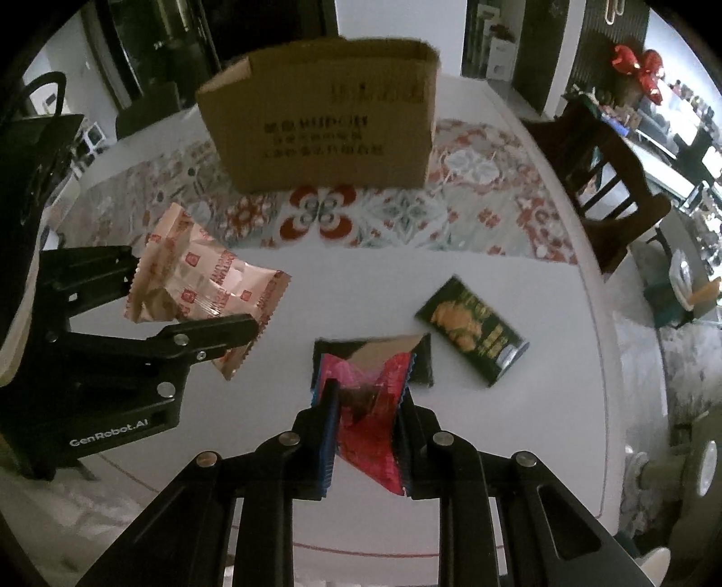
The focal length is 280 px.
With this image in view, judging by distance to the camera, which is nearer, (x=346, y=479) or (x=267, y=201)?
(x=346, y=479)

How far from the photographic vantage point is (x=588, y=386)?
185 mm

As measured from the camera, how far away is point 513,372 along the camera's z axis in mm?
199

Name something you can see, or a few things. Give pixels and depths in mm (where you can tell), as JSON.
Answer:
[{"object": "black-and-gold bar", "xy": [418, 357]}, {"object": "dark green packet", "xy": [472, 325], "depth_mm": 205}, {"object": "open cardboard box", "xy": [325, 122], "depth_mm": 213}, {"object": "table", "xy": [519, 416], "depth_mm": 184}, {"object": "red packet", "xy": [368, 407], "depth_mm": 96}, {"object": "patterned mat", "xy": [474, 212], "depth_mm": 270}]

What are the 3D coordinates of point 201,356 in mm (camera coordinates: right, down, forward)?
(-68, 19, 100)

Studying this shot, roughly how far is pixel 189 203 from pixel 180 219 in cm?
27.6

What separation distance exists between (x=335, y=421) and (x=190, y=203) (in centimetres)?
37.4

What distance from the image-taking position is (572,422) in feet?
0.573

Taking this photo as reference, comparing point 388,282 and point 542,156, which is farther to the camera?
point 542,156

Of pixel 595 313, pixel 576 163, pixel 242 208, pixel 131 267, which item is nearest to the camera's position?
pixel 131 267

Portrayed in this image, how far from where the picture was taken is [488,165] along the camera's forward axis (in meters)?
0.307

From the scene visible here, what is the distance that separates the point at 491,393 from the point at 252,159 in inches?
12.79

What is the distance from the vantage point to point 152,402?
2.51 inches

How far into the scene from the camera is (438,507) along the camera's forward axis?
160mm

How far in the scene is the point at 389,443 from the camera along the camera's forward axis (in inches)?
3.49

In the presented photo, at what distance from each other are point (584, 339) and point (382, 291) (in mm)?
202

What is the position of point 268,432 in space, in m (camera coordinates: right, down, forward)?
(-0.074, 0.093, 0.190)

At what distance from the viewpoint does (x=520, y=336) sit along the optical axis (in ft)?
0.657
